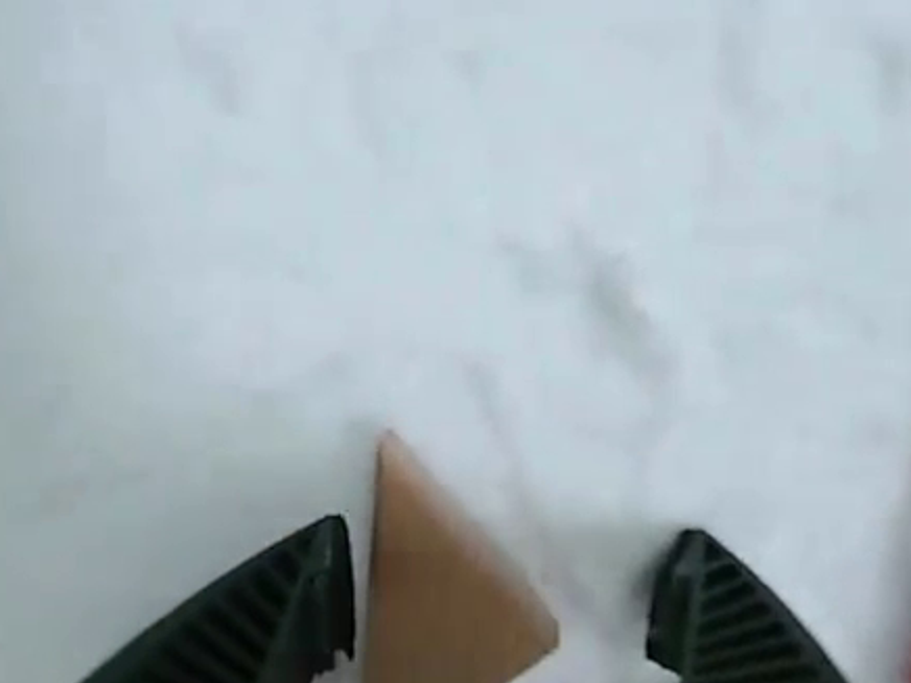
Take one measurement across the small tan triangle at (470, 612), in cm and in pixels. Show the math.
Actual size ≈ 2.7 cm
Edges: (366, 606), (553, 618)
Apparent size = √((553 − 366)² + (618 − 606)²) = 187 px
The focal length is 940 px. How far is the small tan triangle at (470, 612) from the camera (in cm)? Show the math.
Depth = focal length × actual size ÷ apparent size = 940 × 2.7 ÷ 187 = 13.6 cm
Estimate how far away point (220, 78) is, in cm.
11.5
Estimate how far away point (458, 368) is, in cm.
12.4
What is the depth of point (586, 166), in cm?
11.4
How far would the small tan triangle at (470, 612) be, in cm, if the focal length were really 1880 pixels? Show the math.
Depth = focal length × actual size ÷ apparent size = 1880 × 2.7 ÷ 187 = 27.1 cm
